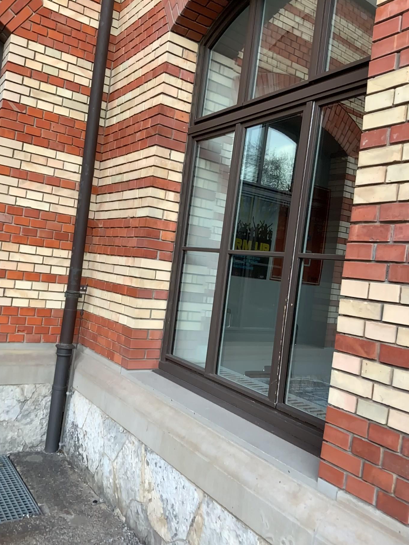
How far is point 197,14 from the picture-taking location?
10.6 feet

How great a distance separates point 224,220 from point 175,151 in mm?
729

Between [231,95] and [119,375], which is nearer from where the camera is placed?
[119,375]

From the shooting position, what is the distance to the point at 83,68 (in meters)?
3.85

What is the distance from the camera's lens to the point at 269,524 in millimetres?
1896

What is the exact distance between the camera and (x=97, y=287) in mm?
3723

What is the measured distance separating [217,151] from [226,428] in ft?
6.76

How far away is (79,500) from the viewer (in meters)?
3.03

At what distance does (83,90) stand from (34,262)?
146cm

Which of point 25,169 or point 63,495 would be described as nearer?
point 63,495

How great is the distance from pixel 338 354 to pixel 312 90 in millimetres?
1373

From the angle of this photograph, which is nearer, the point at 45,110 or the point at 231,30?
the point at 231,30

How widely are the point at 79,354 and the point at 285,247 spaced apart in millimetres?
2061

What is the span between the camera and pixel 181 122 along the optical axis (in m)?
3.31

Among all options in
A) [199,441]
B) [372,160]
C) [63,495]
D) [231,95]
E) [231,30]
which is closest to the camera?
[372,160]

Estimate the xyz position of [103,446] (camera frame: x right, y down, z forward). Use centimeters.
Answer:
(-68, 117, 322)

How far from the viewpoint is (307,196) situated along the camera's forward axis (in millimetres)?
2441

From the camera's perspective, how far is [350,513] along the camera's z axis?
5.57ft

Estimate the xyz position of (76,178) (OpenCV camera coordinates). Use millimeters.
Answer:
(-1045, -773, 3888)

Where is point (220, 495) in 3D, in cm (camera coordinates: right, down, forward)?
(7, 102, 218)

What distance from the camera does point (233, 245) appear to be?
2.85 metres

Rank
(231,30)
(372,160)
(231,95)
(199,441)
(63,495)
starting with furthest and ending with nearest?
(231,95)
(231,30)
(63,495)
(199,441)
(372,160)

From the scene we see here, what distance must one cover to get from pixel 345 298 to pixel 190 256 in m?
1.85
